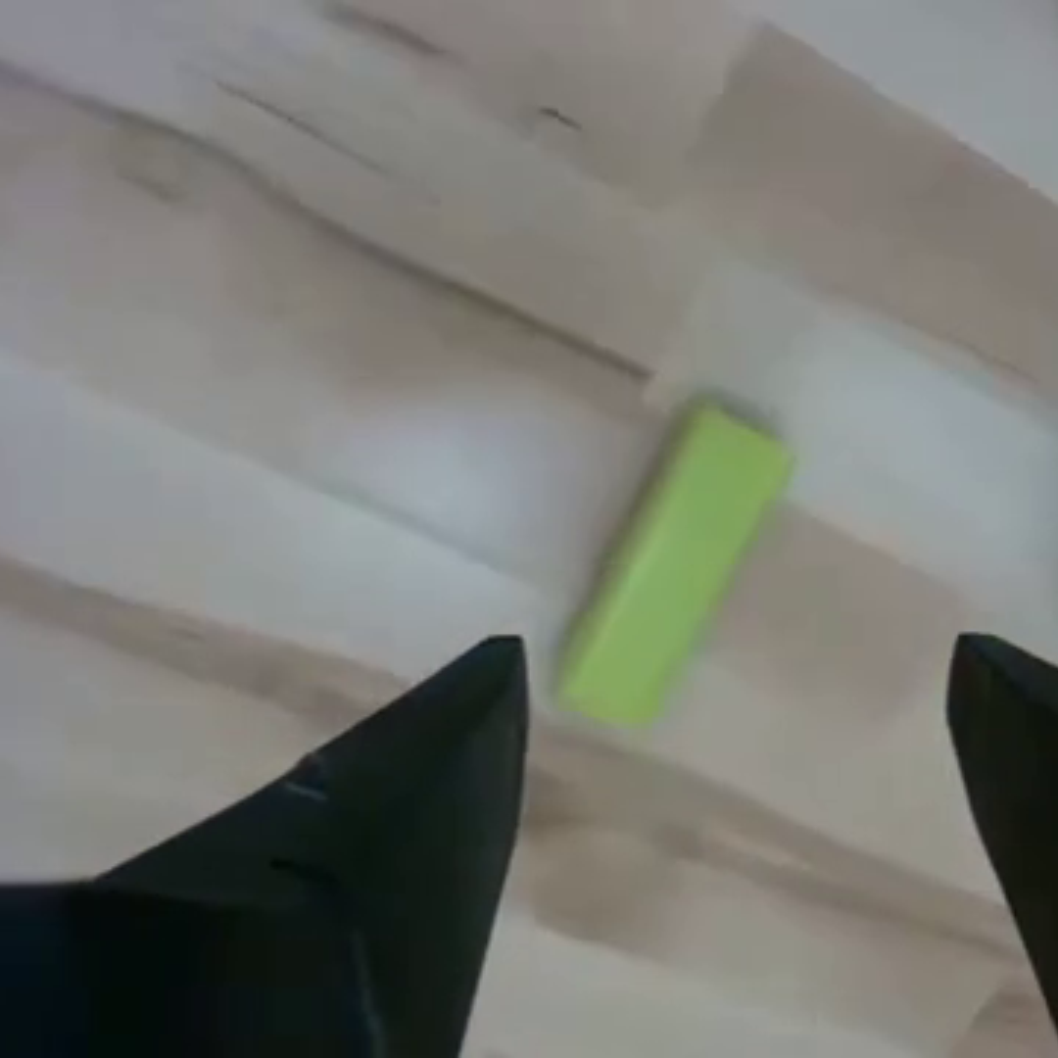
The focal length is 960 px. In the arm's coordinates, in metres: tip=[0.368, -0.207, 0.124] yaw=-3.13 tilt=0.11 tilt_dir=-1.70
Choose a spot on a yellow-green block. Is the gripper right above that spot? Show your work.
Yellow-green block: pixel (718, 486)
Spot straight below the gripper: (710, 477)
Offset right in the picture: about 0.001 m
Offset up in the picture: about -0.002 m
Picture right, in the arm's axes = (cos(yaw), sin(yaw)) = (cos(-3.13), sin(-3.13)) = (-1.000, -0.012)
Picture up, in the arm's axes = (-sin(yaw), cos(yaw)) = (0.012, -1.000)
Move = offset right * picture right + offset up * picture up = 0.001 * (-1.000, -0.012) + (-0.002) * (0.012, -1.000) = (-0.001, 0.002) m
New position = tip + move = (0.368, -0.207) + (-0.001, 0.002) = (0.367, -0.205) m
Distance to move = sqrt((-0.001)^2 + 0.002^2) = 0.002 m
Lined up (within 0.02 m)? 0.002 < 0.02, so yes
